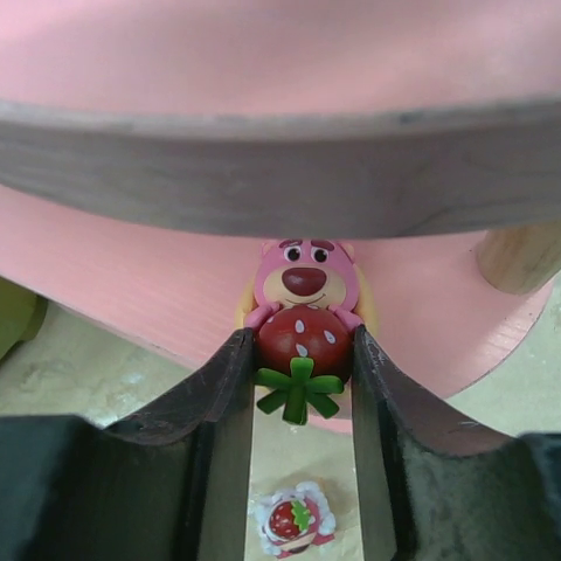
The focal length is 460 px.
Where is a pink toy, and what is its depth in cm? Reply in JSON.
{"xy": [295, 519], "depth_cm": 27.7}
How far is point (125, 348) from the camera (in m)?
0.398
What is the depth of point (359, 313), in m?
0.153
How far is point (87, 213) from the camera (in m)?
0.217
